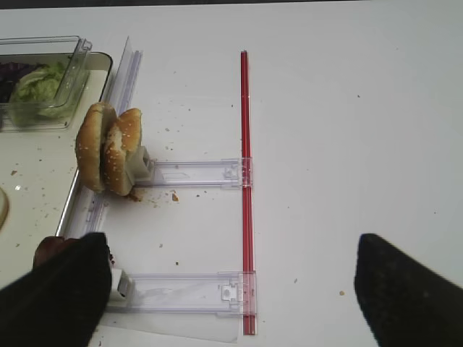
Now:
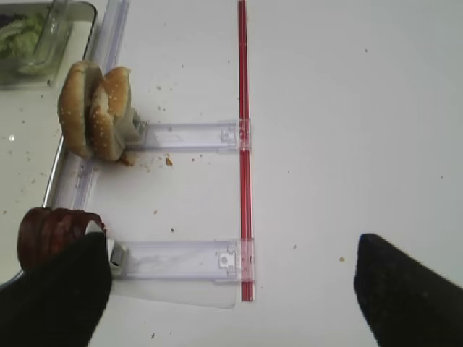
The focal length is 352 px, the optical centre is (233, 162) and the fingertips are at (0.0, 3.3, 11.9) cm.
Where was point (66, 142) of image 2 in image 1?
[81, 175]
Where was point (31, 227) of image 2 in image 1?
[46, 253]
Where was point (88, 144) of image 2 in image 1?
[101, 178]
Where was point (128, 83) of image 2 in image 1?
[140, 123]
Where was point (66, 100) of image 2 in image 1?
[84, 137]
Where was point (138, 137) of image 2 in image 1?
[147, 174]
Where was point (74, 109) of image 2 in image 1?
[91, 145]
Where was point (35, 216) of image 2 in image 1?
[50, 244]
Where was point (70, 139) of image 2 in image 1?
[85, 173]
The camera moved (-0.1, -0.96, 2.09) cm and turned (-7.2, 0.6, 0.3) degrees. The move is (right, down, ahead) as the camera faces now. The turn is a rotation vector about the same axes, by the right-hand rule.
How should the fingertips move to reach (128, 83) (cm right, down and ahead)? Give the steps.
Match in image 1: (140, 123)
Lens distortion: small
Corrected for the turn = (140, 123) rotated by (7.2, -0.6, -0.3) degrees = (134, 78)
Disparity in x = 134 - 128 = 6 px, too small to triangulate
Estimated depth ≈ 32.4 cm
Right of the camera = (x - centre x) · depth / focal length = (128 - 233) · 32.4 / 352 = -9.7 cm
Down from the camera = (y - centre y) · depth / focal length = (83 - 162) · 32.4 / 352 = -7.3 cm
Offset = (right, down, depth) - fingertips = (-9.7, -7.3, 32.4) - (0.0, 3.3, 11.9) = (-9.7, -10.6, 20.5) cm
Between the fingers? no
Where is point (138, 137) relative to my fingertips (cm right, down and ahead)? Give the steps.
Match in image 1: (147, 174)
Lens distortion: small
Corrected for the turn = (147, 174) rotated by (7.2, -0.6, -0.3) degrees = (143, 130)
Disparity in y = 130 - 137 = -7 px, too small to triangulate
Estimated depth ≈ 36.3 cm
Right of the camera = (x - centre x) · depth / focal length = (138 - 233) · 36.3 / 352 = -9.8 cm
Down from the camera = (y - centre y) · depth / focal length = (137 - 162) · 36.3 / 352 = -2.6 cm
Offset = (right, down, depth) - fingertips = (-9.8, -2.6, 36.3) - (0.0, 3.3, 11.9) = (-9.8, -5.9, 24.4) cm
Between the fingers? no
